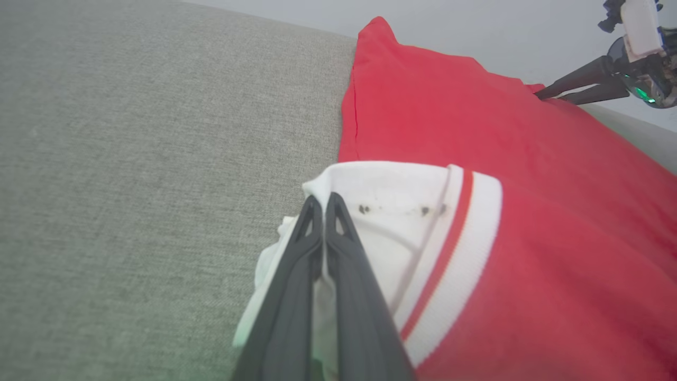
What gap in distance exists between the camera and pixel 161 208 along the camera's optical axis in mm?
119

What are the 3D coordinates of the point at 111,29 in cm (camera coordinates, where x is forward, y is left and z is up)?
(21.0, 19.1, 13.0)

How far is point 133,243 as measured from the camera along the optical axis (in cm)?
10.8

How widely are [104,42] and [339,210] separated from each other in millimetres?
242

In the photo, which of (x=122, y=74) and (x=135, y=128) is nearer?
(x=135, y=128)

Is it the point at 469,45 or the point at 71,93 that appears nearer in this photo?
the point at 71,93

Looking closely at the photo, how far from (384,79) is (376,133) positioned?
7.6 cm

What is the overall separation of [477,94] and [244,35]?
9.45 inches

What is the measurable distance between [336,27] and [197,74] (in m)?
0.358

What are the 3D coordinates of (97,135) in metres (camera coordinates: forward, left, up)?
(0.137, 0.130, 0.026)

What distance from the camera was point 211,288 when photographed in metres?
0.104

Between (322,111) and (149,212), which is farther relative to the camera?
(322,111)

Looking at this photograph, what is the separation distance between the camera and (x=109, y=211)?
11.4 cm

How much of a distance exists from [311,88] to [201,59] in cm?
8.8

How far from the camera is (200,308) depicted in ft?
0.325

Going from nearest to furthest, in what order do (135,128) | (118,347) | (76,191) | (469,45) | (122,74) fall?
(118,347)
(76,191)
(135,128)
(122,74)
(469,45)

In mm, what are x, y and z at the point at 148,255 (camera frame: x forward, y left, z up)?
(106, 78, -31)

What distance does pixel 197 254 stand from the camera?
110 mm

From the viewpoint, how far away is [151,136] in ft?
0.467

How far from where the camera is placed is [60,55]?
17.5 centimetres

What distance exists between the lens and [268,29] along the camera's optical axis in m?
0.267

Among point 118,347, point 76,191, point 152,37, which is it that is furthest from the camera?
point 152,37

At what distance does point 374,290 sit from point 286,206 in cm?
7.8
